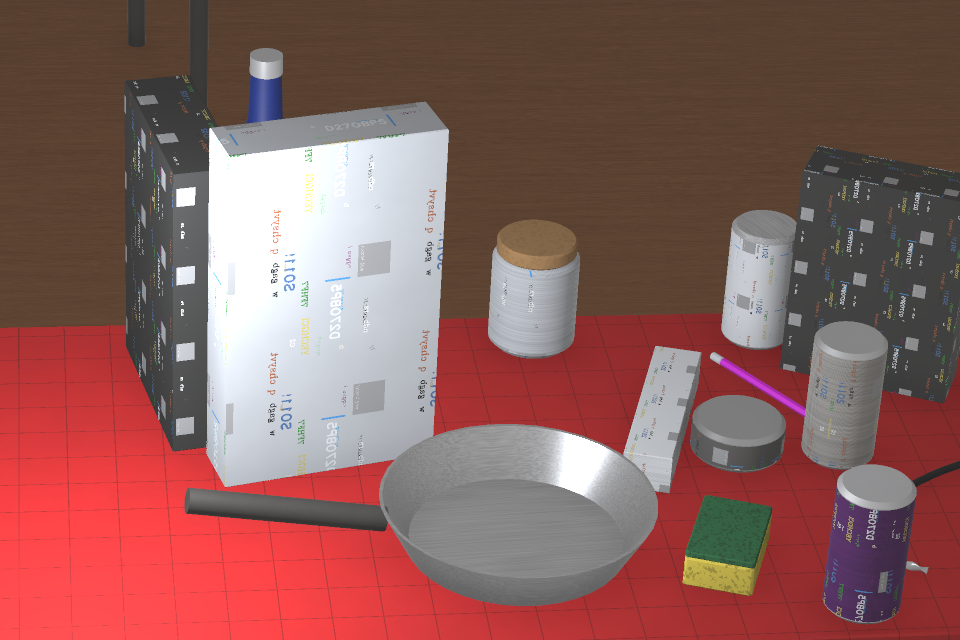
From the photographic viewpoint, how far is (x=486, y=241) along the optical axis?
14.741 feet

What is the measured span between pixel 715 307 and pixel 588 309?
18.1 cm

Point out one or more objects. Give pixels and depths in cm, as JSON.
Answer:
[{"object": "sponge", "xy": [727, 545], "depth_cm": 263.0}, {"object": "box", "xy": [663, 414], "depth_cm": 280.5}]

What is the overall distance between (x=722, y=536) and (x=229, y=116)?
90.37 inches

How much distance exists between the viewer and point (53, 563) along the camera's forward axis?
2617 mm

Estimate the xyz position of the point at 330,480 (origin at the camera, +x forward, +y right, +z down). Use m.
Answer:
(2.750, -0.133, 0.142)

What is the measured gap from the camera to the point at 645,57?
16.619ft

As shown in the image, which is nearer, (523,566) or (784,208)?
(523,566)

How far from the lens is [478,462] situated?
2753 mm

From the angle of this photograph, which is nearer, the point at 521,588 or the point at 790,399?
the point at 521,588

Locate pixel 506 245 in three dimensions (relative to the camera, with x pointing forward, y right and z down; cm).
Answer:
(291.0, 2.5, -7.0)

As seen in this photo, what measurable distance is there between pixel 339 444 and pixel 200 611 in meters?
0.25

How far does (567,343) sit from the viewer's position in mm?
2956

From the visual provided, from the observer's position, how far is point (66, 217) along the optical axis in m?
4.49

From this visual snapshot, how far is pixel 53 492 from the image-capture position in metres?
2.71

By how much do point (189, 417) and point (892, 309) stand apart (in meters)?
0.66

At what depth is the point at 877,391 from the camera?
2.78 meters

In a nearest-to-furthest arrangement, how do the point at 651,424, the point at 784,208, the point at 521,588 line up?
the point at 521,588 → the point at 651,424 → the point at 784,208
